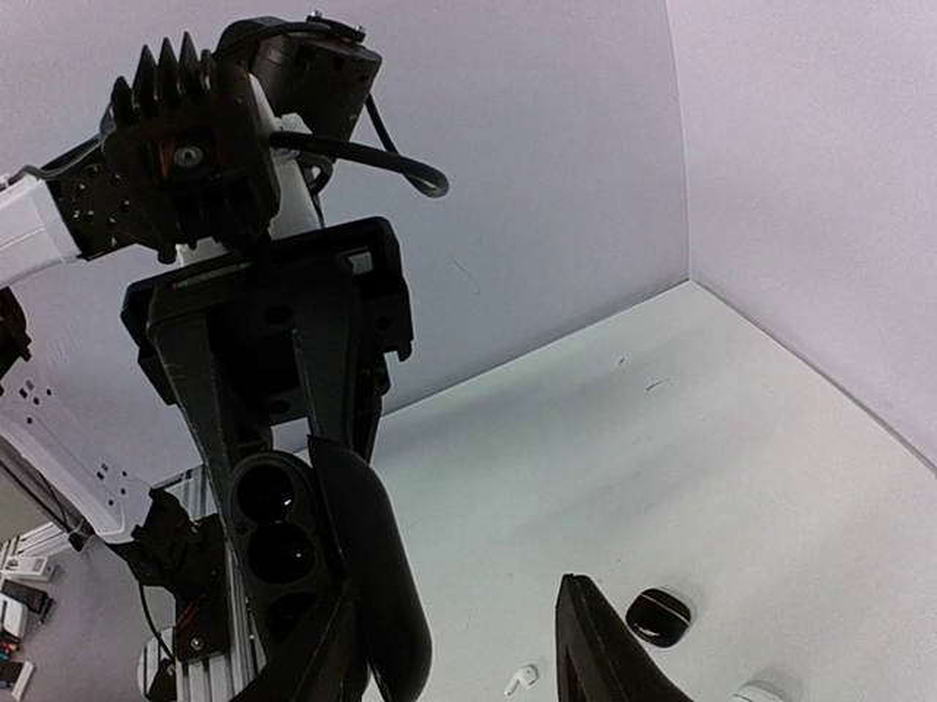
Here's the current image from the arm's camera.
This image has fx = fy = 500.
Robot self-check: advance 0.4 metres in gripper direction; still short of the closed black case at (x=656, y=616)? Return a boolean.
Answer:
False
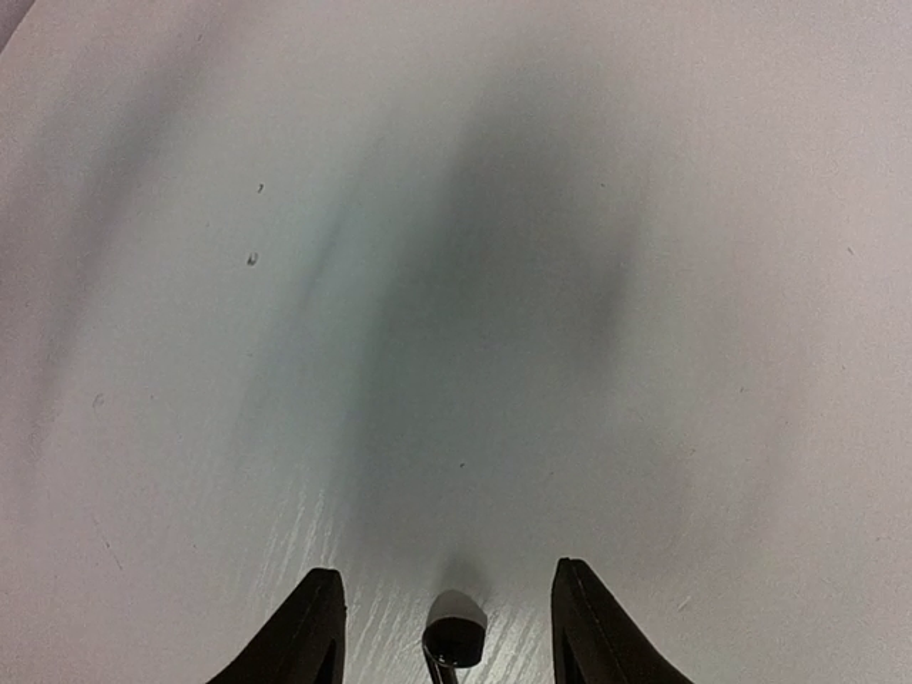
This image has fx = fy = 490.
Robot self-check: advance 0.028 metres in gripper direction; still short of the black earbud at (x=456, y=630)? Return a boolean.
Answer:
False
